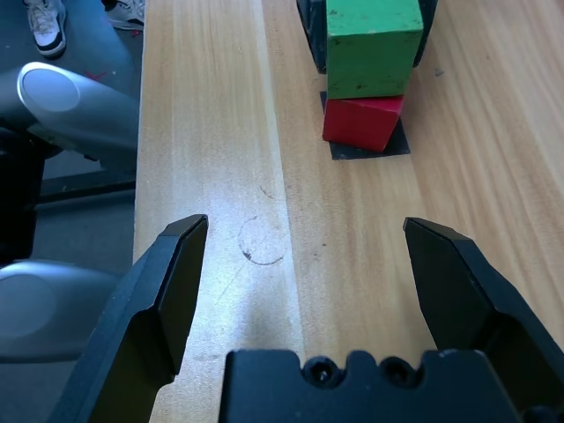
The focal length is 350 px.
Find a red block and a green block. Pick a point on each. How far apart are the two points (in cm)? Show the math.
Red block: pixel (359, 122), depth ≈ 20.4 cm
Green block: pixel (373, 34), depth ≈ 15.5 cm
Difference across the image ≈ 2.8 cm
Depth difference = 20.4 - 15.5 = 4.9 cm
Straight-line distance = √(difference across the image² + depth difference²) = √(2.8² + 4.9²) = 5.6 cm
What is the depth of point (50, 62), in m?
1.302
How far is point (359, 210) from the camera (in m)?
0.207
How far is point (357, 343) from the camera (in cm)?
17.8
